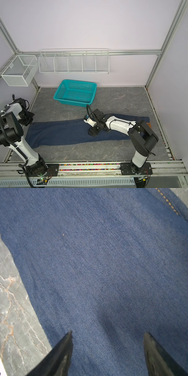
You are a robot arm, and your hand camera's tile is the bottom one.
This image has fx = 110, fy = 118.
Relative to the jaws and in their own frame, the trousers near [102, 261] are 0.003m left, 0.048m up and 0.063m forward.
